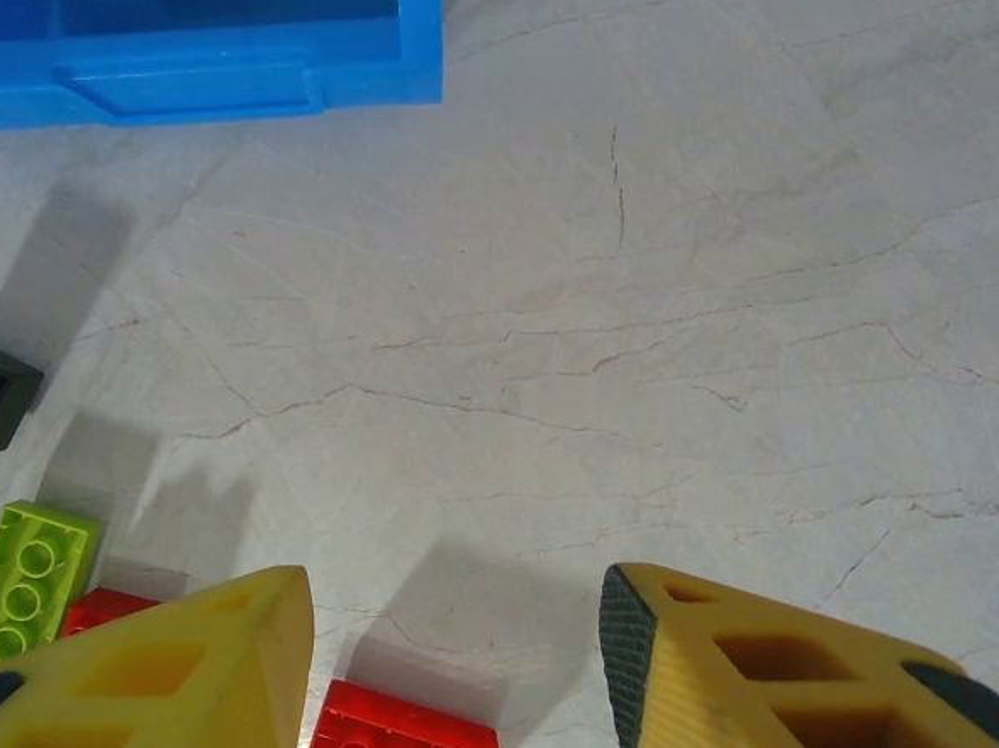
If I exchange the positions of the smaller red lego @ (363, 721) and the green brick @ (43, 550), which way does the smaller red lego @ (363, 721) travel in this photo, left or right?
left
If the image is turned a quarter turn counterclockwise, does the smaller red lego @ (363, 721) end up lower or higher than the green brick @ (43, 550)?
higher
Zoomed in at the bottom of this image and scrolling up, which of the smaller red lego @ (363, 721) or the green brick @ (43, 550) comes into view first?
the smaller red lego
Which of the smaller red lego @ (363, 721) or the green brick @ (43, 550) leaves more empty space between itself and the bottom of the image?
the green brick
